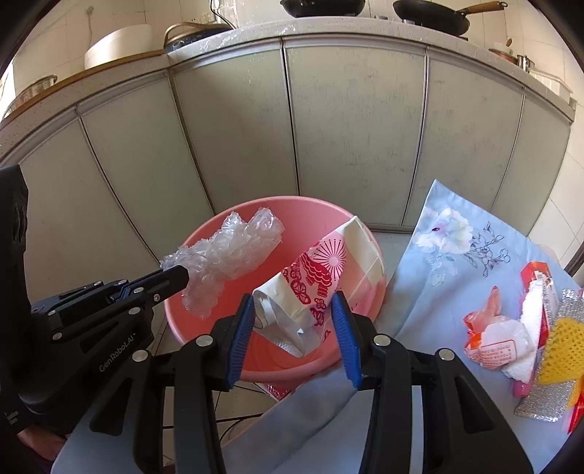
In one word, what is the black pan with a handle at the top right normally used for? Cooking
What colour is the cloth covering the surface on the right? The cloth is light blue.
Report the depth value at the soft paper pouch at (318, 274). [m] Roughly is fine. 0.12
What's the range from the camera to point (265, 173) in m? Roughly is fine. 0.76
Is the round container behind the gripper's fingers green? No, it's pink.
